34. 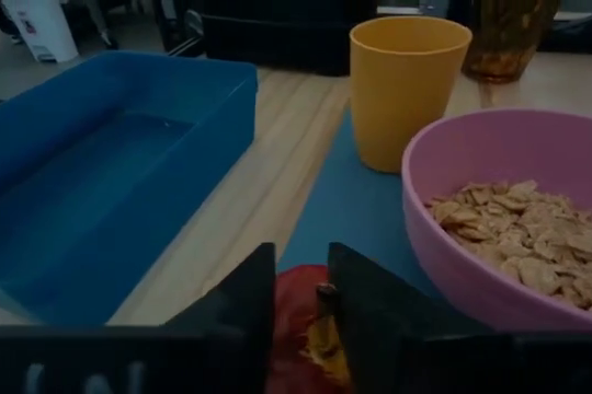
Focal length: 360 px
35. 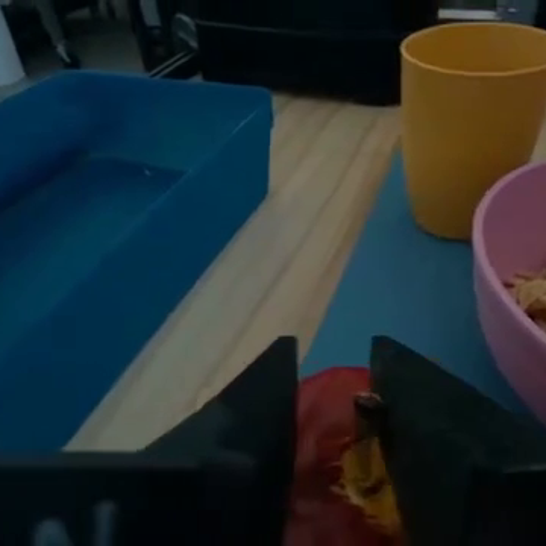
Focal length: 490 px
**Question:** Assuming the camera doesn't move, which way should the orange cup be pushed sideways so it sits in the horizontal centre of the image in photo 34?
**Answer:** Left

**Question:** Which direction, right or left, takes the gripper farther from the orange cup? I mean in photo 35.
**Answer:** Left

